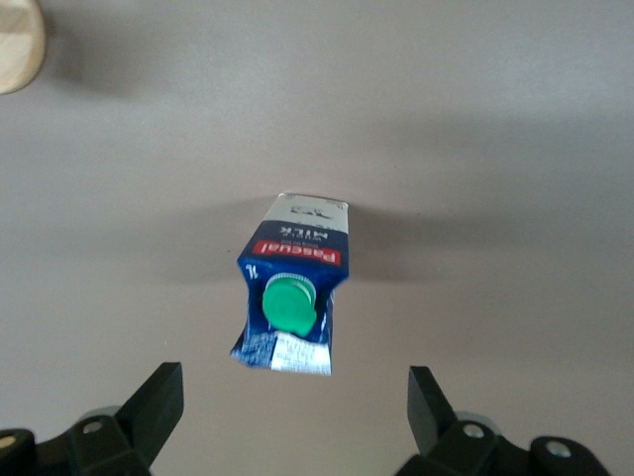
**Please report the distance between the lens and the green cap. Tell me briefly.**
Around 9.0 inches.

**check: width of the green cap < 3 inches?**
Yes.

